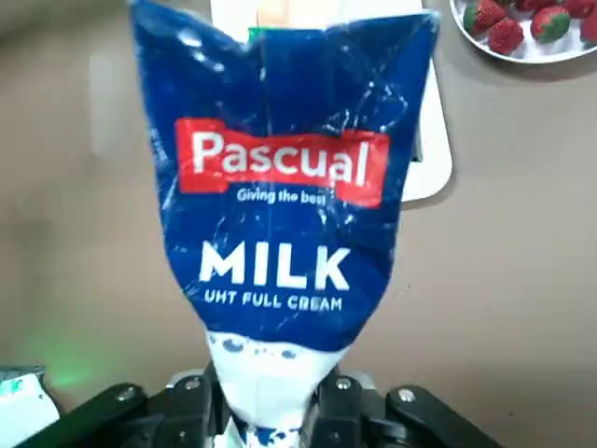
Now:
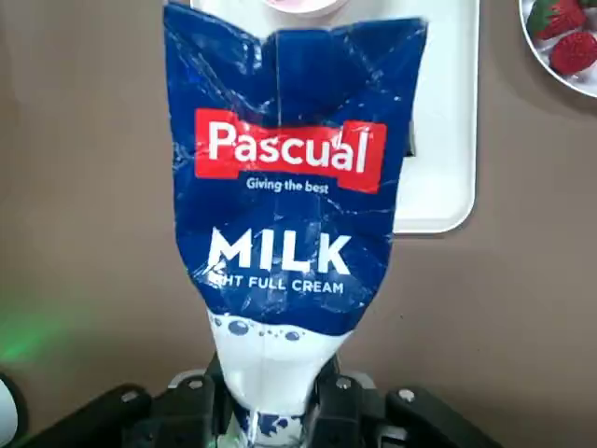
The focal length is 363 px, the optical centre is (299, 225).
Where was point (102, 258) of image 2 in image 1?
[145, 272]
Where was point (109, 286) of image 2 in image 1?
[150, 297]
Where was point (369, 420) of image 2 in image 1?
on the gripper
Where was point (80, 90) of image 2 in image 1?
[137, 138]
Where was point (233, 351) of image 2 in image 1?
moved
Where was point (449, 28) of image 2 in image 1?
hidden
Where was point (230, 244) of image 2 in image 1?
moved
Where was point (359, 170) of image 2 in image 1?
moved
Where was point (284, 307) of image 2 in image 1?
moved
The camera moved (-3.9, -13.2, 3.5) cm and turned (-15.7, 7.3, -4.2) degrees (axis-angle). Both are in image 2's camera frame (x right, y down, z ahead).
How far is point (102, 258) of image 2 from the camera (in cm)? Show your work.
In image 1: (145, 272)
Lens distortion: small
Corrected for the turn = (145, 272) rotated by (15.7, -7.3, 4.2) degrees = (86, 158)
Shift in y = 158 - 258 = -100 px
Pixels from centre = 158 - 225 = -67 px
Depth = (focal length × move down - pixels from centre × move ahead) / shift = (363 × (-13.2) - (-67) × 3.5) / (-100) = (-4791.6 - (-234.5)) / (-100) = -4557.1 / (-100) = 45.6 cm
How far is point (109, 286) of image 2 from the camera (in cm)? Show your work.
In image 1: (150, 297)
Lens distortion: small
Corrected for the turn = (150, 297) rotated by (15.7, -7.3, 4.2) degrees = (93, 184)
Shift in y = 184 - 286 = -102 px
Pixels from centre = 184 - 225 = -41 px
Depth = (focal length × move down - pixels from centre × move ahead) / shift = (363 × (-13.2) - (-41) × 3.5) / (-102) = (-4791.6 - (-143.5)) / (-102) = -4648.1 / (-102) = 45.6 cm
